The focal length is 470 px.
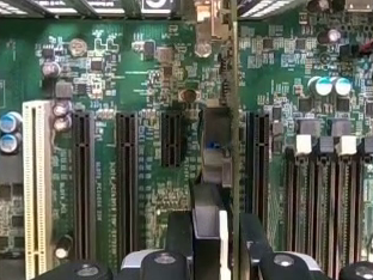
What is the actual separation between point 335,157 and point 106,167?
108mm

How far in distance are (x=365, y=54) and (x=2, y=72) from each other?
0.545 ft

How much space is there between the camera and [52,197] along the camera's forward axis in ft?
0.729

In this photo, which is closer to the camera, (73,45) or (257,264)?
(257,264)

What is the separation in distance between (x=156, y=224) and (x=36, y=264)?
0.057m

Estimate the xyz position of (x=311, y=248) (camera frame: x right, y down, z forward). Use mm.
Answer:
(60, 52, 233)

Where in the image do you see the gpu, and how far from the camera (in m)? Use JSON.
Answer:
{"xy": [210, 271], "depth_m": 0.133}

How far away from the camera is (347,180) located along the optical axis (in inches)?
9.07

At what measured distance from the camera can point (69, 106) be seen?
0.218 metres

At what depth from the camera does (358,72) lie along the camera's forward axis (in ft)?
0.744

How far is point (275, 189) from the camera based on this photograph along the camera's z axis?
0.757 feet

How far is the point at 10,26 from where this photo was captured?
214 millimetres

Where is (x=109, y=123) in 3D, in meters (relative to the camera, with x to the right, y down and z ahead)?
(-0.036, -0.008, 0.222)

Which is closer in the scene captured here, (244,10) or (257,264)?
(257,264)

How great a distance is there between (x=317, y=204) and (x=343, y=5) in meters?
0.095

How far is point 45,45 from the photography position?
21.6cm

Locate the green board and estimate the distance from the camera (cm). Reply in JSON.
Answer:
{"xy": [143, 56], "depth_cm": 21.9}

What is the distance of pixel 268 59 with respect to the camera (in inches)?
8.80
